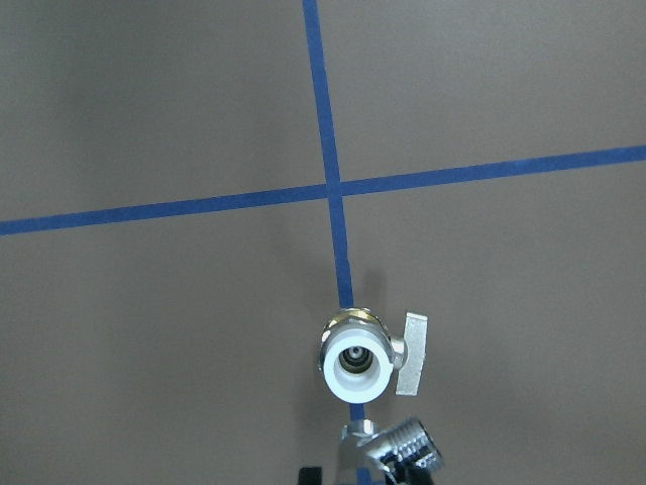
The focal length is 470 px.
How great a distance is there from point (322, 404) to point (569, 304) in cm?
18.2

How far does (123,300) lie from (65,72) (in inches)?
6.74

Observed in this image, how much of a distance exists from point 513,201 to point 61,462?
0.377 m

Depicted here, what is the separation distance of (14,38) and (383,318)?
1.103 ft

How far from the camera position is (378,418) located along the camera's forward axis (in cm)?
32.5

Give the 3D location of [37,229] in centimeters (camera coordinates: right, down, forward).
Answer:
(-21.0, -0.8, 34.2)

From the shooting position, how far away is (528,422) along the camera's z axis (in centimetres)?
31.6

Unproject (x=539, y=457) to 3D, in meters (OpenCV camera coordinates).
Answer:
(0.147, 0.147, 0.316)

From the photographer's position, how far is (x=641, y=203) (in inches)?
12.08

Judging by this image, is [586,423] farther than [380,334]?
Yes

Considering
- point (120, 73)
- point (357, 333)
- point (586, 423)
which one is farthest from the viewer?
point (120, 73)

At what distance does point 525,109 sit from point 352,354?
20.1 centimetres

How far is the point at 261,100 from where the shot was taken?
0.326 metres

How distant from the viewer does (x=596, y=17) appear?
0.306m

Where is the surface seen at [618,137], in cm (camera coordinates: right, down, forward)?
(19.5, -6.8, 30.7)

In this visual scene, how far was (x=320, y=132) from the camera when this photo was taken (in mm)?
323

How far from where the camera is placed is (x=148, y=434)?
0.339 meters

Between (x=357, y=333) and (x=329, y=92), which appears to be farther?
(x=329, y=92)

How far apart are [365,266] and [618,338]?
17.5 cm

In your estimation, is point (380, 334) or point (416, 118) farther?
point (416, 118)

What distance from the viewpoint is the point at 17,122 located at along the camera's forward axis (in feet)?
1.119

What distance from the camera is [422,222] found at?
31.9cm

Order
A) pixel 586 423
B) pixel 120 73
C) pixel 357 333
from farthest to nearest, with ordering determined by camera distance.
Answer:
pixel 120 73, pixel 586 423, pixel 357 333
